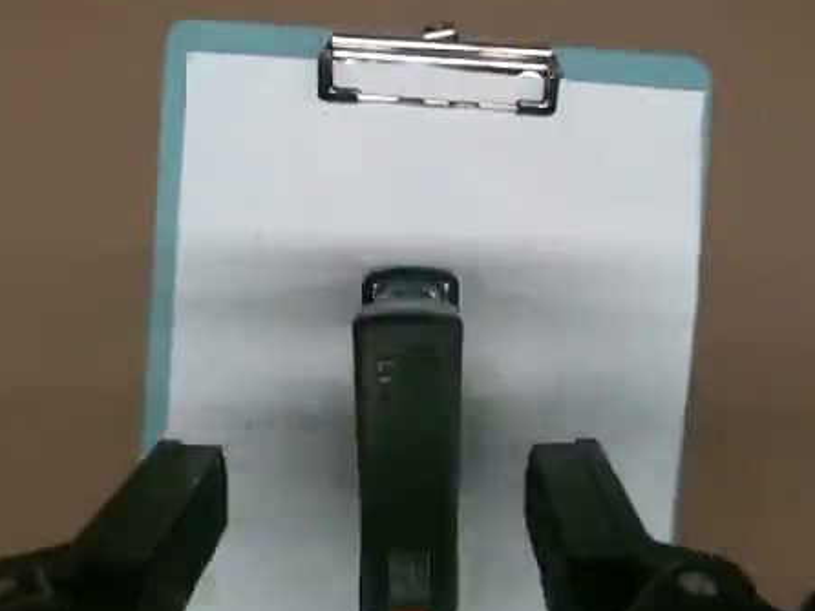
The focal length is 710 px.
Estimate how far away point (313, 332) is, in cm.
28.7
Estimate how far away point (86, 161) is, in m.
0.285
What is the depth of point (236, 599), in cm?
28.9
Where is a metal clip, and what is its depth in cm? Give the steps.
Location: (439, 50)
Edge pixels: (318, 59), (561, 75)
Span in pixels = √((561 - 318)² + (75 - 59)²) = 244 px
Physical span ≈ 9.6 cm
Distance from the camera = focal length · physical span / span in pixels = 710 · 9.6 / 244 = 27.9 cm
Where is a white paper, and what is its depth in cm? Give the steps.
Location: (563, 216)
Edge pixels: (173, 357), (685, 385)
Span in pixels = √((685 - 173)² + (385 - 357)²) = 513 px
Physical span ≈ 21.0 cm
Distance from the camera = focal length · physical span / span in pixels = 710 · 21.0 / 513 = 29.1 cm
